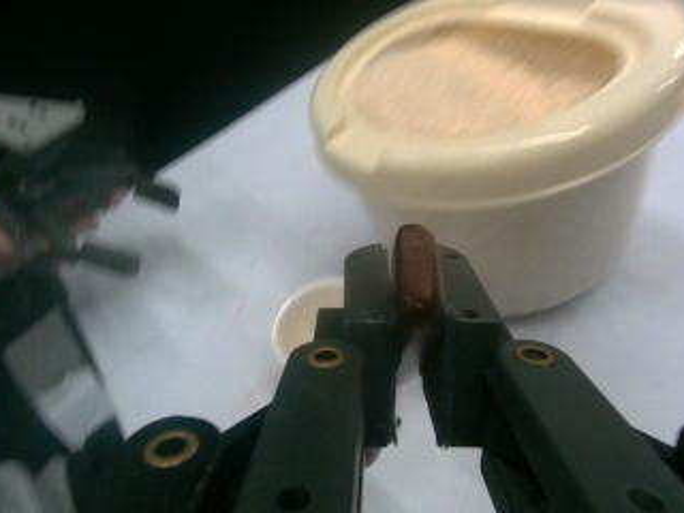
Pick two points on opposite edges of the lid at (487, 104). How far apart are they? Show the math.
Physical span ≈ 17.7 cm
Endpoints: (313, 104), (682, 104)
Span in the image = 682 - 313 = 369 px
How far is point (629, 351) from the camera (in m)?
0.270
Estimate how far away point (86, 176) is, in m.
0.365
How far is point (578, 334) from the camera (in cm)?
28.6
